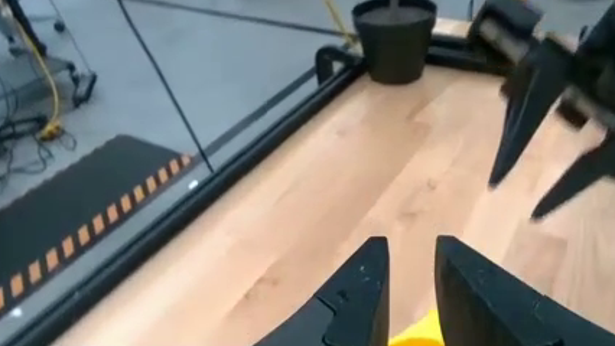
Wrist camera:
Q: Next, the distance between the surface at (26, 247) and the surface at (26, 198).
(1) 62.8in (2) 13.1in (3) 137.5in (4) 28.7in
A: (2) 13.1in
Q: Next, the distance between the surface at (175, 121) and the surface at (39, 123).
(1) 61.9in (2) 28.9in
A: (2) 28.9in
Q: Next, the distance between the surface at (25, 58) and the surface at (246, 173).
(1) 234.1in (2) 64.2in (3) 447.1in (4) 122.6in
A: (4) 122.6in
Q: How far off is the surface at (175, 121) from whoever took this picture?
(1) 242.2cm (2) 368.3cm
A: (1) 242.2cm
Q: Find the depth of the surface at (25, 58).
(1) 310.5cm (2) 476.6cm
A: (1) 310.5cm
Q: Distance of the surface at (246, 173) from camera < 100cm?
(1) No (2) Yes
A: (2) Yes
